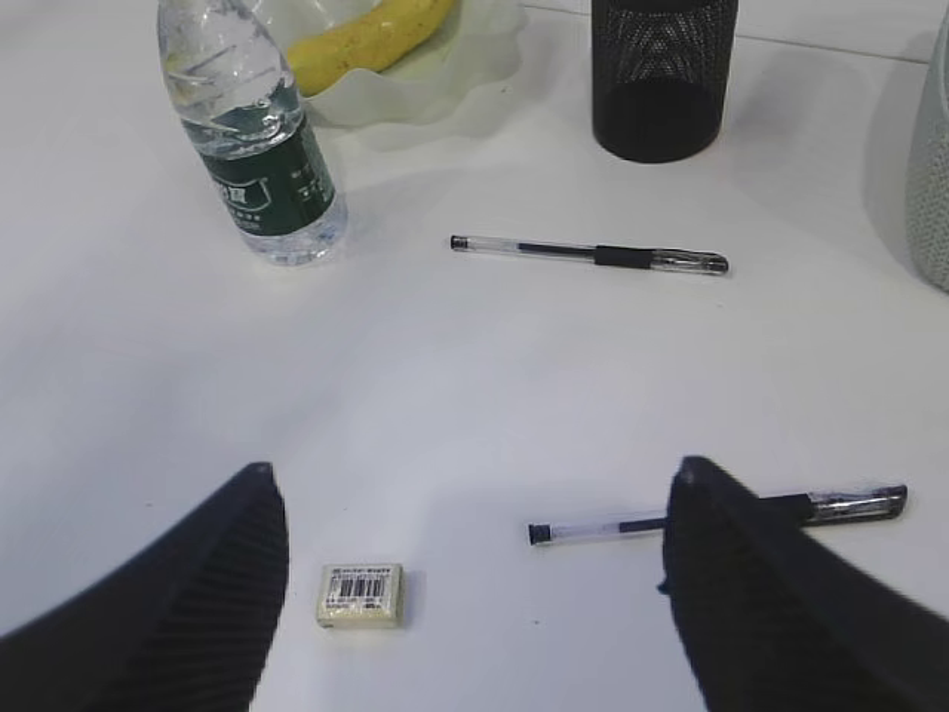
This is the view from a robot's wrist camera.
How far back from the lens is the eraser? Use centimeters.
28.7
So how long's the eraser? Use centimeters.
3.4
